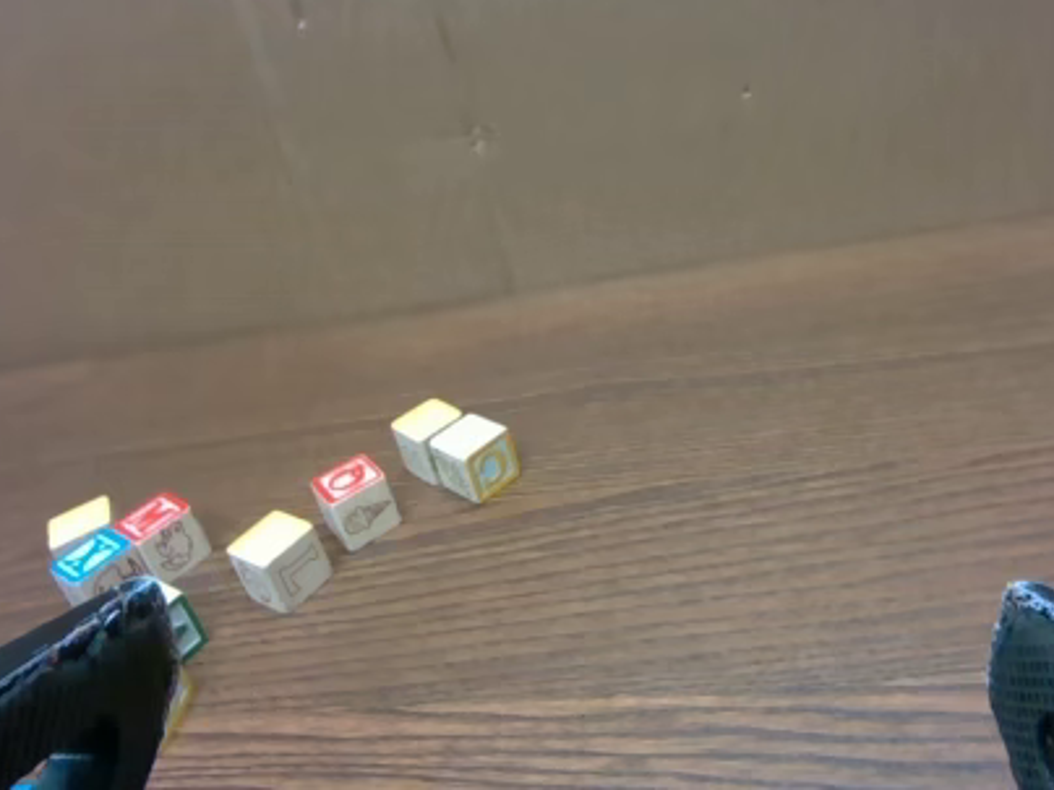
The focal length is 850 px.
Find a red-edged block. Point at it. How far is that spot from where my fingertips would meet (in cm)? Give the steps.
Where the fingertips would meet: at (575, 628), depth ≈ 9.5 cm
Red-edged block: at (163, 530), depth ≈ 41.8 cm
Forward = object depth - fingertip depth = 41.8 - 9.5 = 32.3 cm
Right of the fingertips ≈ -20.5 cm
Down from the fingertips ≈ 7.1 cm
Total distance = √(forward² + right² + down²) = √(32.3² + (-20.5)² + 7.1²) = 38.9 cm
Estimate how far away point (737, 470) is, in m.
0.414
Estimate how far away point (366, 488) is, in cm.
41.6
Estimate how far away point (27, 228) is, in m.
0.705
